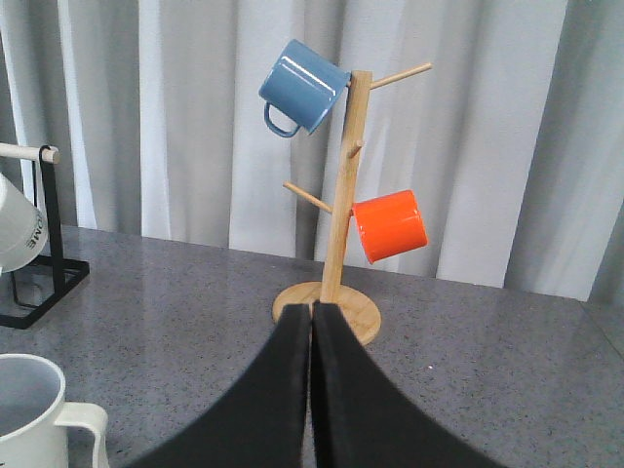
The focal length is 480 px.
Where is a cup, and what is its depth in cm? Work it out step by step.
Position in the image: (304, 85)
Edges: (268, 75), (326, 112)
Span in the image = sqrt((326 - 268)^2 + (112 - 75)^2) = 69 px
Actual span ≈ 6.7 cm
Depth = focal length * actual span / span in the image = 480 * 6.7 / 69 = 46.6 cm
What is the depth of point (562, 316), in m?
0.64
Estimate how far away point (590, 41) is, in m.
0.57
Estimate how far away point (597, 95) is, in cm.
58.5
